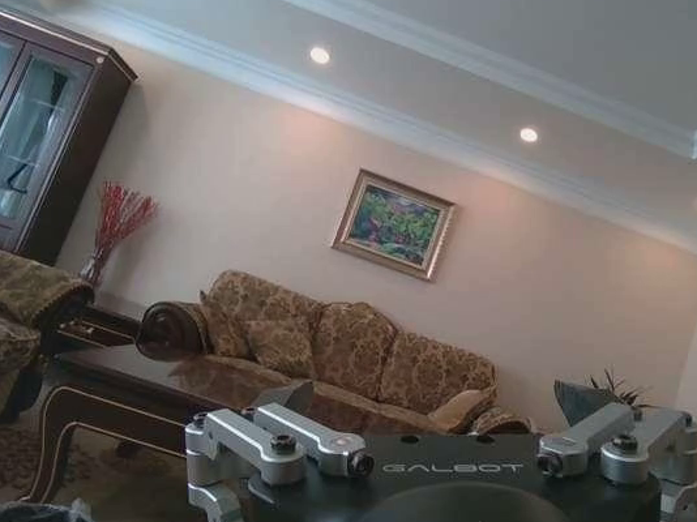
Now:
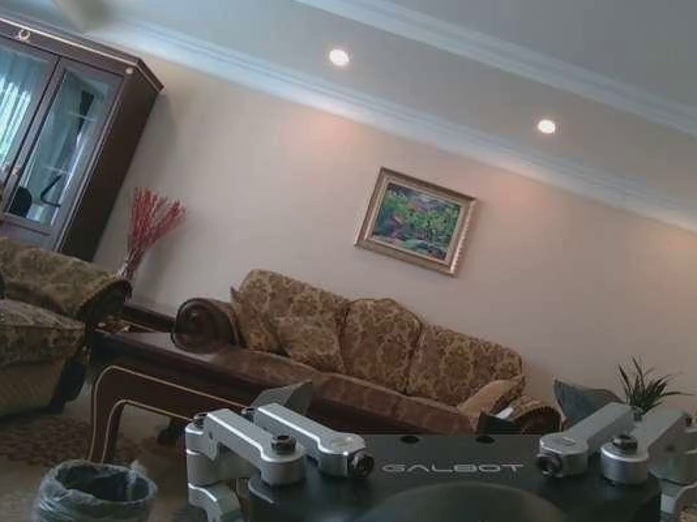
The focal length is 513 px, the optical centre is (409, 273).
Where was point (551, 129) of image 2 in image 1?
[533, 138]
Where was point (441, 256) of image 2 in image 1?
[418, 261]
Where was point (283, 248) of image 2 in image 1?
[258, 248]
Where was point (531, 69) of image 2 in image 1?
[515, 79]
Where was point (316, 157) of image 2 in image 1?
[294, 156]
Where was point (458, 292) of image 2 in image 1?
[434, 299]
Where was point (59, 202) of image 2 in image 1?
[25, 191]
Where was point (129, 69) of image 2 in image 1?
[100, 58]
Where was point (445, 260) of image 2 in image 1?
[422, 265]
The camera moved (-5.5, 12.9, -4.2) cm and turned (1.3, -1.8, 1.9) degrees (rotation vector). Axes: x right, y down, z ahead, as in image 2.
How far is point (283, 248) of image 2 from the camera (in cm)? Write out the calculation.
Same point in image 1: (258, 248)
Lens distortion: small
Corrected for the turn = (258, 248) rotated by (-1.3, 1.8, -1.9) degrees = (275, 265)
Disparity in y = 265 − 248 = 17 px
Pixels from centre = 265 − 273 = -8 px
Depth = (focal length × move down − pixels from centre × move ahead) / disparity = (513 × 12.9 − (-8) × (-4.2)) / 17 = (6617.7 − 33.6) / 17 = 6584.1 / 17 = 387.3 cm
